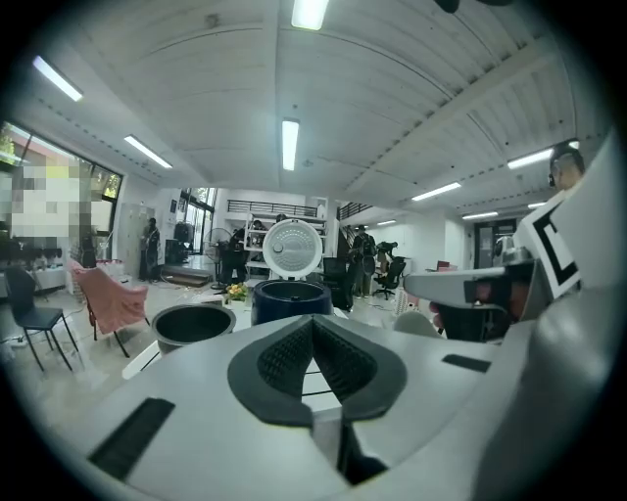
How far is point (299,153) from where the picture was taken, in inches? 100.1 inches
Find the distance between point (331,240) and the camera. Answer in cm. 406.2 centimetres
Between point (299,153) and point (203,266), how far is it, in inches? 161.9 inches
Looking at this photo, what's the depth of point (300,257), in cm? 68.8 centimetres
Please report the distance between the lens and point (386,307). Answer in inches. 113.8 inches
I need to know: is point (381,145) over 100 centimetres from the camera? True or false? true
